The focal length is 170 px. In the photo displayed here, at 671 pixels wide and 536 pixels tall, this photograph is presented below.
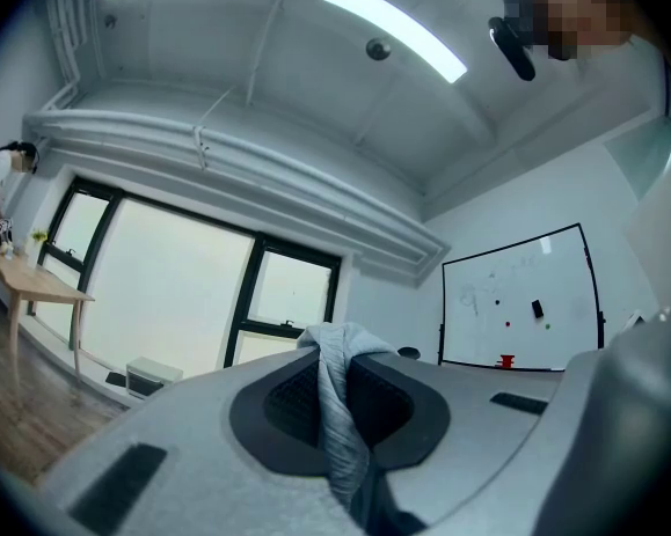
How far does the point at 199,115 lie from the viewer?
114.9 cm

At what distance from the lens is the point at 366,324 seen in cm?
174.3

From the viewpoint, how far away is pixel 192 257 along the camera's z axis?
1.36 meters

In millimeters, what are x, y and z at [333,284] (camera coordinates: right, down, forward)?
(-24, 181, 1935)

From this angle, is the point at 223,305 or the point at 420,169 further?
the point at 420,169

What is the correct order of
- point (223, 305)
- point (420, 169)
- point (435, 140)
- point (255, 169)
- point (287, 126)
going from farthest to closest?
1. point (420, 169)
2. point (435, 140)
3. point (287, 126)
4. point (223, 305)
5. point (255, 169)

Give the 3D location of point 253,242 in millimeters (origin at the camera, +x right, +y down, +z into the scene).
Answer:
(-824, -251, 1637)

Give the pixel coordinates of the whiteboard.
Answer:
(519, 299)

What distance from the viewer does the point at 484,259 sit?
1204 mm

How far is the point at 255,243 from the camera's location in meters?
1.60

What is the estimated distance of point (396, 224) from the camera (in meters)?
1.69

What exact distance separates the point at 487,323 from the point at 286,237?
1.91 meters

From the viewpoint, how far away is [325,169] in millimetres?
1718

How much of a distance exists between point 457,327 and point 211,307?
2159 millimetres

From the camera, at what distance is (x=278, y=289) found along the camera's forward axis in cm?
169.6

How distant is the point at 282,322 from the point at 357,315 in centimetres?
74.7

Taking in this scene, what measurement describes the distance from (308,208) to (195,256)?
1.18 metres

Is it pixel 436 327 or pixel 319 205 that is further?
pixel 436 327
